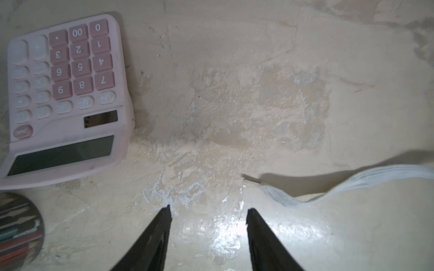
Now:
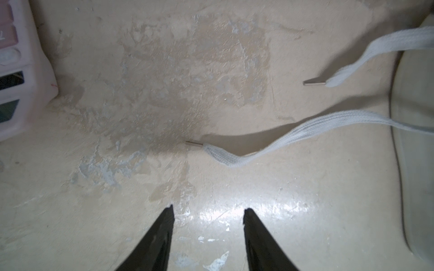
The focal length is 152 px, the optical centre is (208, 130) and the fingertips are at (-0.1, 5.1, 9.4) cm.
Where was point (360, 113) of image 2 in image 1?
[420, 168]
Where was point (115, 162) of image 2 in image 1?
[176, 191]
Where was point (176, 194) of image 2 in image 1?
[228, 226]
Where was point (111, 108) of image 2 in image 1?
[177, 142]
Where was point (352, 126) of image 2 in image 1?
[412, 180]
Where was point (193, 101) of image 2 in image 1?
[252, 142]
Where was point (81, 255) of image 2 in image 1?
out of view
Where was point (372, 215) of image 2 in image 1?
out of view
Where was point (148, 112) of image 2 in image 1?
[210, 148]
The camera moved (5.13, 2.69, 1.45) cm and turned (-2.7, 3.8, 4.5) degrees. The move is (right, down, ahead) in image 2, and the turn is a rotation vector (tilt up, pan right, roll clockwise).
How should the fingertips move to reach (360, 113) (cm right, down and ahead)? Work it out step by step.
Match in image 1: (420, 168)
Lens distortion: small
With the camera's turn undone = (420, 168) rotated by (2.7, -3.8, -4.5) degrees = (393, 143)
Disparity in x = 393 − 360 = 33 px
Pixels from centre = 393 − 208 = 185 px
Depth = (focal length × move right − pixels from centre × move ahead) ÷ disparity = (152 × 5.13 − 185 × 1.45) ÷ 33 = (779.76 − 268.25) ÷ 33 = 511.51 ÷ 33 = 15.5 cm
Right of the camera = (x − centre x) × depth ÷ focal length = (360 − 208) × 15.5 ÷ 152 = 15.5 cm
Down from the camera = (y − centre y) × depth ÷ focal length = (113 − 130) × 15.5 ÷ 152 = -1.7 cm
Offset = (right, down, depth) − fingertips = (15.5, -1.7, 15.5) − (-0.1, 5.1, 9.4) = (15.6, -6.8, 6.1) cm
Between the fingers? no
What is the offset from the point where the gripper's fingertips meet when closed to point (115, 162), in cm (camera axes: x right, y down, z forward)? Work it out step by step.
Match in image 1: (176, 191)
Lens distortion: small
With the camera's turn undone = (176, 191) rotated by (2.7, -3.8, -4.5) degrees = (171, 186)
Disparity in x = 171 − 115 = 56 px
Pixels from centre = 171 − 208 = -37 px
Depth = (focal length × move right − pixels from centre × move ahead) ÷ disparity = (152 × 5.13 − (-37) × 1.45) ÷ 56 = (779.76 − (-53.65)) ÷ 56 = 833.41 ÷ 56 = 14.9 cm
Right of the camera ≈ -9.0 cm
Down from the camera ≈ 2.9 cm
Offset = (right, down, depth) − fingertips = (-9.0, 2.9, 14.9) − (-0.1, 5.1, 9.4) = (-8.9, -2.2, 5.5) cm
Between the fingers? no
